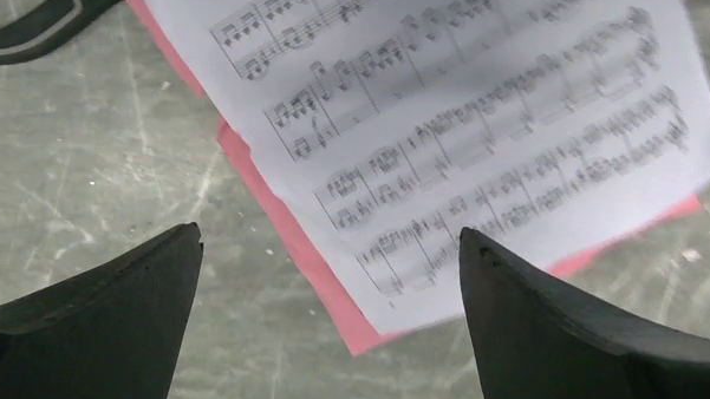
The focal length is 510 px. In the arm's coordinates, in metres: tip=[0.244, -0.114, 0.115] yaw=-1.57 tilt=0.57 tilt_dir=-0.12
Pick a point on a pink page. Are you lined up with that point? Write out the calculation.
Pink page: pixel (342, 307)
Spot straight below the gripper: (321, 145)
Gap right in the picture ≈ 0.011 m
Gap up in the picture ≈ -0.095 m
Picture right, in the arm's axes = (cos(yaw), sin(yaw)) = (cos(-1.57), sin(-1.57)) = (0.001, -1.000)
Picture up, in the arm's axes = (-sin(yaw), cos(yaw)) = (1.000, 0.001)
Move = gap right × picture right + gap up × picture up = 0.011 × (0.001, -1.000) + (-0.095) × (1.000, 0.001) = (-0.095, -0.011) m
Target = tip + move = (0.244, -0.114) + (-0.095, -0.011) = (0.149, -0.125) m
Length of the move = √((-0.095)² + (-0.011)²) = 0.096 m
Lined up (within 0.02 m)? 0.096 ≥ 0.02, so no
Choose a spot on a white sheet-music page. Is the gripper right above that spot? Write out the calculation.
White sheet-music page: pixel (440, 70)
Spot straight below the gripper: (321, 145)
Gap right in the picture ≈ 0.056 m
Gap up in the picture ≈ 0.037 m
Picture right, in the arm's axes = (cos(yaw), sin(yaw)) = (cos(-1.57), sin(-1.57)) = (0.001, -1.000)
Picture up, in the arm's axes = (-sin(yaw), cos(yaw)) = (1.000, 0.001)
Move = gap right × picture right + gap up × picture up = 0.056 × (0.001, -1.000) + 0.037 × (1.000, 0.001) = (0.037, -0.056) m
Target = tip + move = (0.244, -0.114) + (0.037, -0.056) = (0.281, -0.170) m
Length of the move = √(0.037² + (-0.056)²) = 0.067 m
Lined up (within 0.02 m)? 0.067 ≥ 0.02, so no
